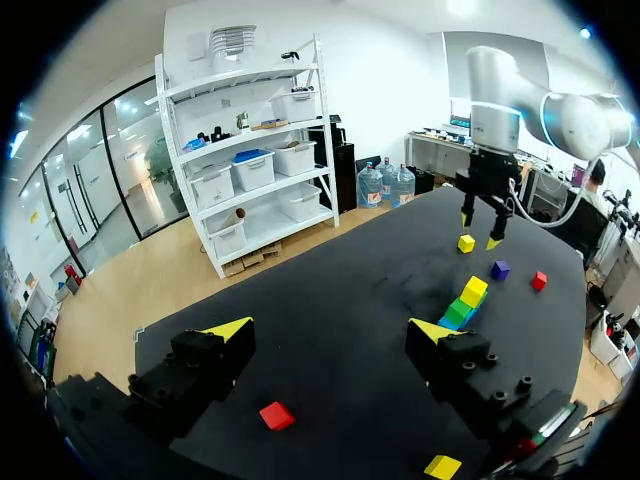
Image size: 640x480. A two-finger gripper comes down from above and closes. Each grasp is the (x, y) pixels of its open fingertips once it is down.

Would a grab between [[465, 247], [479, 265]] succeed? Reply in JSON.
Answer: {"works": false, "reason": "finger_hits_object"}

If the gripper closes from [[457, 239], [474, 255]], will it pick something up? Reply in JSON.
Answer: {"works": true}

